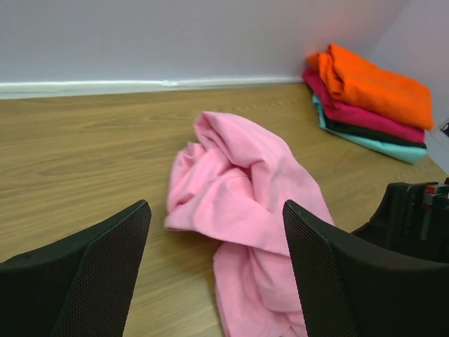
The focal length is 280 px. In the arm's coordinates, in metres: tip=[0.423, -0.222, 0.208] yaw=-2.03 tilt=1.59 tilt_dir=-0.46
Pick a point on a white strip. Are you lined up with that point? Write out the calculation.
White strip: pixel (77, 88)
Going straight down, the gripper lands at: (167, 302)
Gap right in the picture ≈ -0.188 m
Gap up in the picture ≈ 0.305 m
Picture right, in the arm's axes = (cos(yaw), sin(yaw)) = (cos(-2.03), sin(-2.03)) = (-0.443, -0.896)
Picture up, in the arm's axes = (-sin(yaw), cos(yaw)) = (0.896, -0.443)
Move = gap right · picture right + gap up · picture up = -0.188 · (-0.443, -0.896) + 0.305 · (0.896, -0.443) = (0.357, 0.033) m
New position = tip + move = (0.423, -0.222) + (0.357, 0.033) = (0.780, -0.189) m
Length of the move = √(0.357² + 0.033²) = 0.359 m
Lined up (within 0.02 m)? 0.359 ≥ 0.02, so no
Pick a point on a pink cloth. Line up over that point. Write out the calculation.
Pink cloth: pixel (233, 180)
Going straight down, the gripper lands at: (167, 302)
Gap right in the picture ≈ 0.048 m
Gap up in the picture ≈ 0.114 m
Picture right, in the arm's axes = (cos(yaw), sin(yaw)) = (cos(-2.03), sin(-2.03)) = (-0.443, -0.896)
Picture up, in the arm's axes = (-sin(yaw), cos(yaw)) = (0.896, -0.443)
Move = gap right · picture right + gap up · picture up = 0.048 · (-0.443, -0.896) + 0.114 · (0.896, -0.443) = (0.081, -0.094) m
New position = tip + move = (0.423, -0.222) + (0.081, -0.094) = (0.504, -0.316) m
Length of the move = √(0.081² + (-0.094)²) = 0.124 m
Lined up before the move (within 0.02 m)? 0.124 ≥ 0.02, so no
